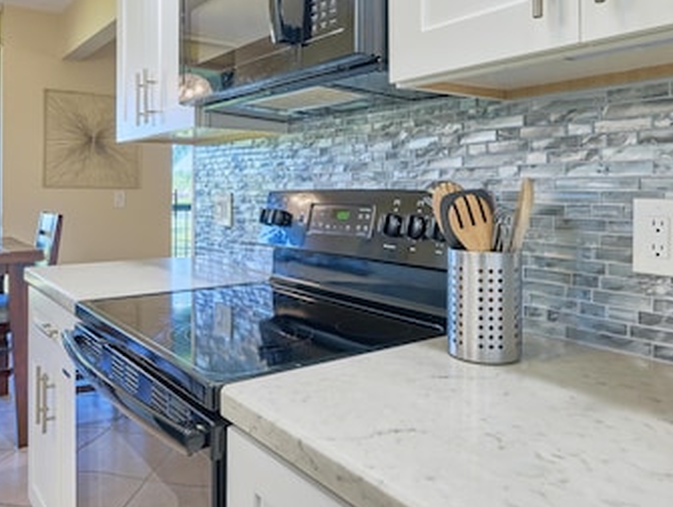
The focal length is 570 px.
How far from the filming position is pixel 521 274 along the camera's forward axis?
3.62 feet

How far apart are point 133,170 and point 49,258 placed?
1520 mm

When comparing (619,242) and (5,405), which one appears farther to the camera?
(5,405)

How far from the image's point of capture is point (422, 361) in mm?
982

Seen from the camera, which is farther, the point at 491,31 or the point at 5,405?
the point at 5,405

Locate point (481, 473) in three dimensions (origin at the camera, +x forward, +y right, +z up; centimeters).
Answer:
(62, 13, -21)

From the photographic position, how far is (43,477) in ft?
5.64

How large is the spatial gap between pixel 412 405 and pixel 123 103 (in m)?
1.66

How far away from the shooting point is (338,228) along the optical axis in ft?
4.72

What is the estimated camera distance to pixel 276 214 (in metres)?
1.62

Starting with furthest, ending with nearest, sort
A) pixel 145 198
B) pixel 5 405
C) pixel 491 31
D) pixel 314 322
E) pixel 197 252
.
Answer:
pixel 145 198, pixel 5 405, pixel 197 252, pixel 314 322, pixel 491 31

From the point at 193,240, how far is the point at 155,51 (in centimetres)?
77

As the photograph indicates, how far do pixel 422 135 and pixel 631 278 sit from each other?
513 millimetres

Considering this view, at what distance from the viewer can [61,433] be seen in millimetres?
1496

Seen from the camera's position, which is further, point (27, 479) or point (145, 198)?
point (145, 198)

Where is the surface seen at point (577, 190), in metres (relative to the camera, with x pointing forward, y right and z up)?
(1.10, 0.41, 0.12)

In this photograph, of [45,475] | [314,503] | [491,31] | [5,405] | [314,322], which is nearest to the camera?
[314,503]

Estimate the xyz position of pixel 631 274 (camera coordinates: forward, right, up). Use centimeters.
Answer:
(106, 46, -3)

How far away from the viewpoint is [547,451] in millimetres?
685

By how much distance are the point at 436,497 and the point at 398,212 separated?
2.63 feet

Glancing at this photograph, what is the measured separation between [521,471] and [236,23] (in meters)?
1.08

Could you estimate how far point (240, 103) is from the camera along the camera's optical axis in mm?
1469

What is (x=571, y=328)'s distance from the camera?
114 centimetres
